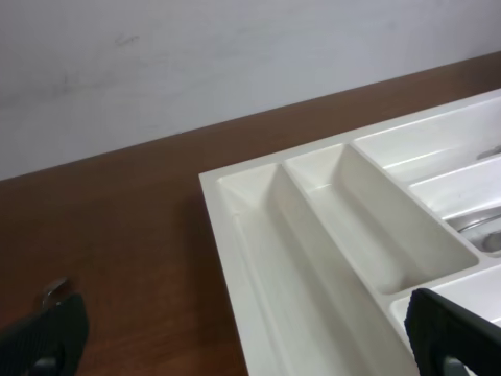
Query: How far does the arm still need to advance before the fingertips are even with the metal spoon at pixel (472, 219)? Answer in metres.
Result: 0.202
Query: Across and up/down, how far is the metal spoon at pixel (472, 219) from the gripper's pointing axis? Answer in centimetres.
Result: 21.1 right, 9.4 down
